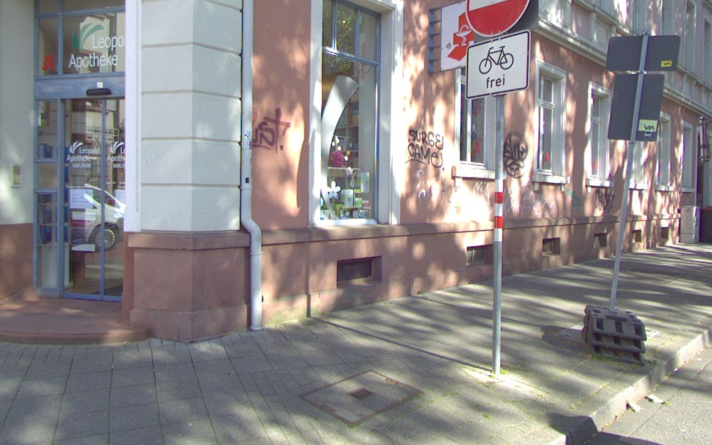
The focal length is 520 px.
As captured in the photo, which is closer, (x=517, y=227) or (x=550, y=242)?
(x=517, y=227)

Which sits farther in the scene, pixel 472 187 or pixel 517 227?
pixel 517 227

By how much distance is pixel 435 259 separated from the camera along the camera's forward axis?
23.6 feet

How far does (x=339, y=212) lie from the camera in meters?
7.48

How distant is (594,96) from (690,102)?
775cm

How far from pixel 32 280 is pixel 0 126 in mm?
1668

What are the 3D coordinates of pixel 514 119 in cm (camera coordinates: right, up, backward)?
(259, 165, -878)

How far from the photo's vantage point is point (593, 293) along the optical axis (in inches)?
298

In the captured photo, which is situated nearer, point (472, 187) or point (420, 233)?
point (420, 233)

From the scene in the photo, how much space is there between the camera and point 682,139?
16.4 metres

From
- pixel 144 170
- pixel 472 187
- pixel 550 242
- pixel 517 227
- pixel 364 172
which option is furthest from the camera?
pixel 550 242

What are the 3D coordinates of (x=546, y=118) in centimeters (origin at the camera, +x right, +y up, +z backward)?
(354, 188, -1000)

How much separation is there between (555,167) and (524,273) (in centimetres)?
270

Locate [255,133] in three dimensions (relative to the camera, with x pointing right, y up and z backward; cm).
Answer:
(-99, 84, -498)

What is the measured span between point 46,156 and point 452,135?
17.2 ft

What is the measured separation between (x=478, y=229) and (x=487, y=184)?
2.38 ft

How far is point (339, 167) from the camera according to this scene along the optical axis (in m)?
7.53

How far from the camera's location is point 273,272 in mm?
5164

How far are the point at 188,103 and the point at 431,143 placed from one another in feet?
12.0

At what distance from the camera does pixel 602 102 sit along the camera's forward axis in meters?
12.1

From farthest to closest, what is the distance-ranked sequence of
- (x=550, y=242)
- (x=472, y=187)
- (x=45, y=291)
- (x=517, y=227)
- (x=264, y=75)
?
1. (x=550, y=242)
2. (x=517, y=227)
3. (x=472, y=187)
4. (x=45, y=291)
5. (x=264, y=75)

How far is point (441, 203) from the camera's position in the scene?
24.1ft

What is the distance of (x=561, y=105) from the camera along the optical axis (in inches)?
407
